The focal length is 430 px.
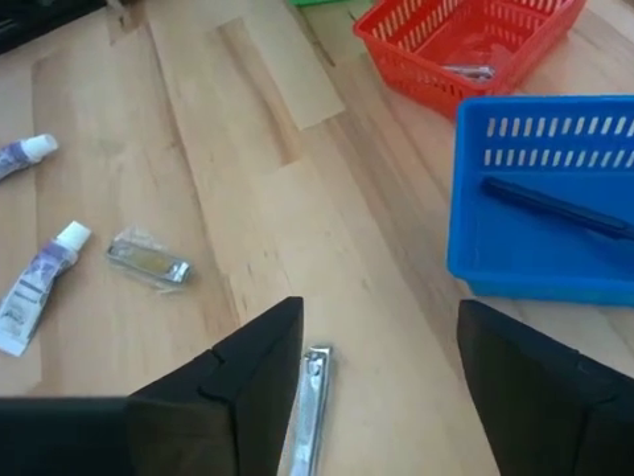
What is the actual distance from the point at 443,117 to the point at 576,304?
0.528 feet

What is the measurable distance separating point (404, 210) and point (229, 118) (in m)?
0.179

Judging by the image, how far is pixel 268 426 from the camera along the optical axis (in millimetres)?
77

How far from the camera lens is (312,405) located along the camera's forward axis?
23.8 cm

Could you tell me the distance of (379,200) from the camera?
11.66 inches

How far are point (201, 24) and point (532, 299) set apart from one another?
1.329ft

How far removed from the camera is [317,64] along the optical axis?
0.373 meters

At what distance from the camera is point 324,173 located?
0.319 meters

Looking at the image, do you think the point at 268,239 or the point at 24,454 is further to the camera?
the point at 268,239

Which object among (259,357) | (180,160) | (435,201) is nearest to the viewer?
(259,357)

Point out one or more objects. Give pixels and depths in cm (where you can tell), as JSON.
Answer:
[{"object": "blue basket", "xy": [591, 270]}, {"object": "dark razor", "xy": [585, 217], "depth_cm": 23.6}]

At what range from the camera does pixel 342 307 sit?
268 millimetres

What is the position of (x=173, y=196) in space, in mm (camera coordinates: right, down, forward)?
(-112, -33, 347)

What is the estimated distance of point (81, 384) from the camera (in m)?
0.293

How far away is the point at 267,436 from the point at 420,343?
7.26 inches

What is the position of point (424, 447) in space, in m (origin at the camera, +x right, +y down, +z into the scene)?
(0.057, 0.111, 0.221)

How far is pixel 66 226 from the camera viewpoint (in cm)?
36.2

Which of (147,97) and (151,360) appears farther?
(147,97)
